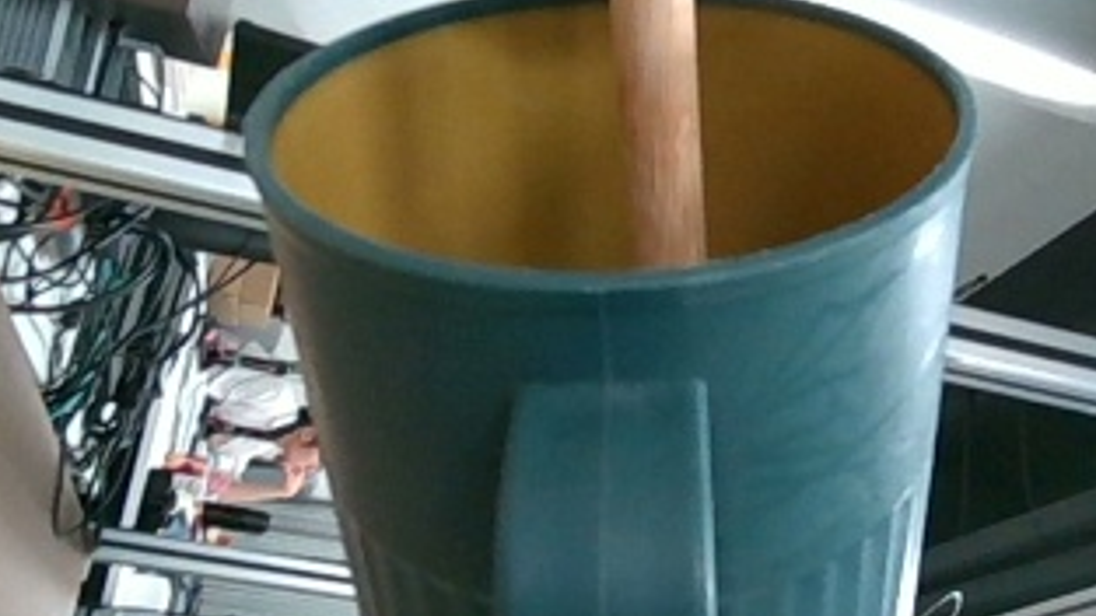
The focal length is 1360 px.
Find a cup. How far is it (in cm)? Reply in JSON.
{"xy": [628, 488], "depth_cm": 11.6}
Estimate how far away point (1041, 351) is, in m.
0.920
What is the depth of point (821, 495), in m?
0.138
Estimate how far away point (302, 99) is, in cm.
15.1
